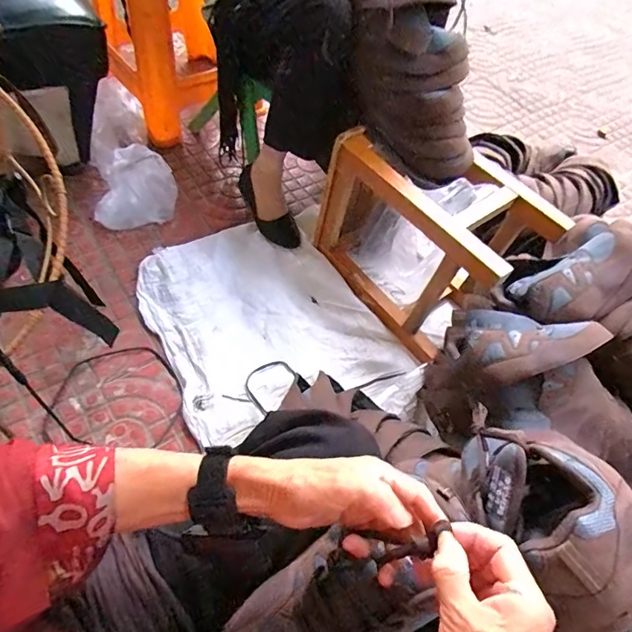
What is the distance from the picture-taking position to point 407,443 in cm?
71.0

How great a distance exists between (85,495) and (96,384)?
576mm

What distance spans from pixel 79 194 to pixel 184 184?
0.251 m

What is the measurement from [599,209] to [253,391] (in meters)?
0.899

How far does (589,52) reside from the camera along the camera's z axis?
70.98 inches

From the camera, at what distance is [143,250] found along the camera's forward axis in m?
1.018

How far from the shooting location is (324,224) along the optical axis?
0.988 meters

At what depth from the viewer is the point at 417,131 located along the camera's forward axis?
2.600 ft

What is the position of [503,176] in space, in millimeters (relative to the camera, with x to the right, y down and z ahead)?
(348, -259, 832)

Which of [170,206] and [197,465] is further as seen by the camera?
[170,206]

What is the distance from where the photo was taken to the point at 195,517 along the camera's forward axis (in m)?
0.314

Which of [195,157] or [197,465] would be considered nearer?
[197,465]

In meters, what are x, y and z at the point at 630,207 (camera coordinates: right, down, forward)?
(0.898, -0.312, 1.287)

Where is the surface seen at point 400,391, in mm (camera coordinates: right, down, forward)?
(163, 146, 864)

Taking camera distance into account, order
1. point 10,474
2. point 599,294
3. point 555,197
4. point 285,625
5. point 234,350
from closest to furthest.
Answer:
point 10,474 < point 285,625 < point 599,294 < point 234,350 < point 555,197

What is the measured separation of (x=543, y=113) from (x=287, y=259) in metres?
1.122

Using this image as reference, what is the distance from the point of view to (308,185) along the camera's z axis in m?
1.223

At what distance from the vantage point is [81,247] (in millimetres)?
985

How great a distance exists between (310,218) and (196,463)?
2.698ft

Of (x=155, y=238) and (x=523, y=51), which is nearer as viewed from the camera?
(x=155, y=238)

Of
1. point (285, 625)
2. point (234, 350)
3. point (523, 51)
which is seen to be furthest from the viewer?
point (523, 51)

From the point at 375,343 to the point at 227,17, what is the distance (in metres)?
0.727

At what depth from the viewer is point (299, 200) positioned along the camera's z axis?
1.172 metres
